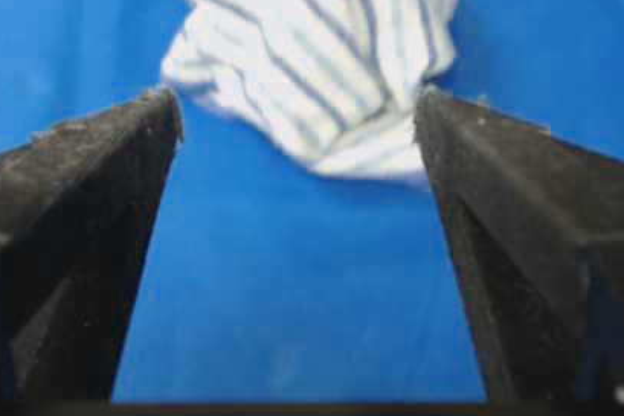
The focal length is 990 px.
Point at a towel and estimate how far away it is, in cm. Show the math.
Location: (312, 38)
Edge pixels: (193, 7), (449, 66)
Apparent span = √((449 - 193)² + (66 - 7)²) = 263 px
Physical span ≈ 11.4 cm
Depth = focal length × physical span / apparent span = 990 × 11.4 / 263 = 42.9 cm
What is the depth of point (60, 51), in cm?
48.2
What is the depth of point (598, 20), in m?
0.489
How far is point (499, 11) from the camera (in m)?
0.496
